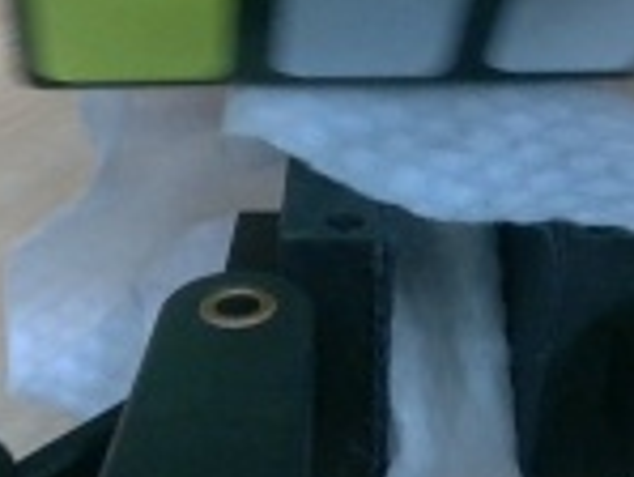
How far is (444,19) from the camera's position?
7.3cm

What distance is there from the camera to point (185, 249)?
0.134m

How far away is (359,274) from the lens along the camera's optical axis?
77mm

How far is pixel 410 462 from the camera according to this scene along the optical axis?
0.292ft

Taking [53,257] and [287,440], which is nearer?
[287,440]

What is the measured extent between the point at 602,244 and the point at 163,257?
7.5cm

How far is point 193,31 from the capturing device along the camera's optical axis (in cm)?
7.1

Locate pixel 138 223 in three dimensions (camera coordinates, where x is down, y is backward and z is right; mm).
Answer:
(-2, -138, -26)

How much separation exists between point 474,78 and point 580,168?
0.012 meters

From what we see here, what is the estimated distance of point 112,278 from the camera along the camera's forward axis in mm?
137

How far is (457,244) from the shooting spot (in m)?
0.091

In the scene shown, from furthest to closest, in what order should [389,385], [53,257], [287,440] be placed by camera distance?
[53,257]
[389,385]
[287,440]

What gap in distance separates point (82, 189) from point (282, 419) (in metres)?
0.106

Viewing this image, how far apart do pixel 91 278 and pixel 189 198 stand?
0.061ft

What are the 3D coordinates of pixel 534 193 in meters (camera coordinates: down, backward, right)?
(-0.004, -0.078, 0.019)

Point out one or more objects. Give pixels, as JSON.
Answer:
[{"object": "crumpled white wipe", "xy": [482, 155]}]

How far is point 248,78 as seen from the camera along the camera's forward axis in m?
0.076
